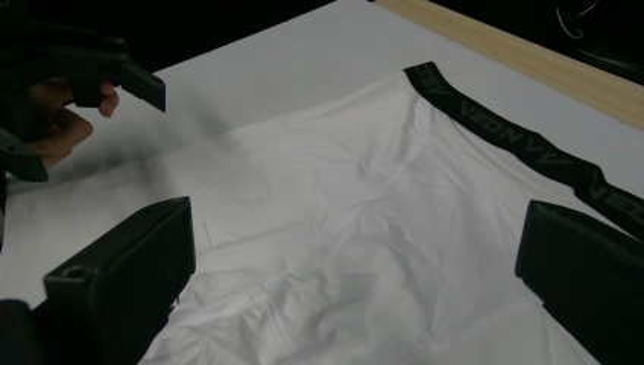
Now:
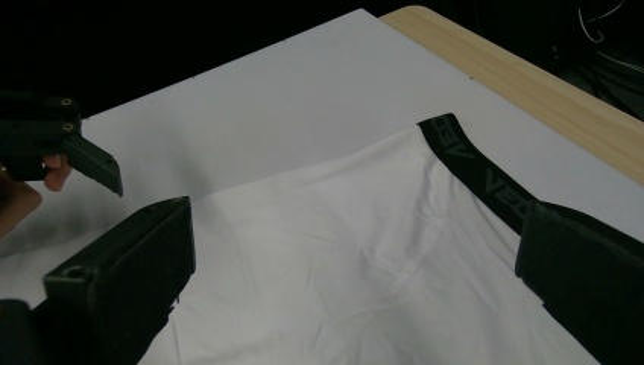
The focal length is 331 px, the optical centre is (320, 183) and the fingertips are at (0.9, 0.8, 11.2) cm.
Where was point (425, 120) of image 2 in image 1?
[409, 67]
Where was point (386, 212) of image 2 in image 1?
[378, 134]
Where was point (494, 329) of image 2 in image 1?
[468, 205]
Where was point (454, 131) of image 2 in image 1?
[434, 75]
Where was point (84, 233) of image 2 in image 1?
[123, 164]
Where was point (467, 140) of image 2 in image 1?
[445, 82]
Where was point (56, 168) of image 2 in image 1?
[110, 95]
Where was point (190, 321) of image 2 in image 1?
[218, 219]
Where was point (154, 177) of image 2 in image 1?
[179, 125]
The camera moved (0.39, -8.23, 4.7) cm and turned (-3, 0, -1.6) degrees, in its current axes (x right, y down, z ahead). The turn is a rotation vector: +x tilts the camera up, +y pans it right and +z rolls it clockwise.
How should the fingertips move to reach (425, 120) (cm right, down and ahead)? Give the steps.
In image 1: (409, 67)
Lens distortion: small
Without the rotation = (409, 67) rotated by (3, 0, 1.6) degrees = (414, 50)
Parallax in y = 50 - 120 = -70 px
Pixels from centre = 50 - 183 = -133 px
Depth = (focal length * move down - pixels from centre * move ahead) / parallax = (331 * (-8.23) - (-133) * 4.7) / (-70) = (-2724.13 - (-625.1)) / (-70) = -2099.03 / (-70) = 30.0 cm
Right of the camera = (x - centre x) * depth / focal length = (425 - 320) * 30.0 / 331 = 9.5 cm
Down from the camera = (y - centre y) * depth / focal length = (120 - 183) * 30.0 / 331 = -5.7 cm
From the fingertips = (right, down, depth) - fingertips = (9.5, -5.7, 30.0) - (0.9, 0.8, 11.2) = (8.6, -6.5, 18.8) cm
Between the fingers? no
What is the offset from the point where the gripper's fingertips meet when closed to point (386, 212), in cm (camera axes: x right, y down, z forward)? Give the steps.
In image 1: (378, 134)
Lens distortion: small
Without the rotation = (378, 134) rotated by (3, 0, 1.6) degrees = (380, 118)
Parallax in y = 118 - 212 = -94 px
Pixels from centre = 118 - 183 = -65 px
Depth = (focal length * move down - pixels from centre * move ahead) / parallax = (331 * (-8.23) - (-65) * 4.7) / (-94) = (-2724.13 - (-305.5)) / (-94) = -2418.63 / (-94) = 25.7 cm
Right of the camera = (x - centre x) * depth / focal length = (386 - 320) * 25.7 / 331 = 5.1 cm
Down from the camera = (y - centre y) * depth / focal length = (212 - 183) * 25.7 / 331 = 2.3 cm
From the fingertips = (right, down, depth) - fingertips = (5.1, 2.3, 25.7) - (0.9, 0.8, 11.2) = (4.2, 1.5, 14.5) cm
Between the fingers? no
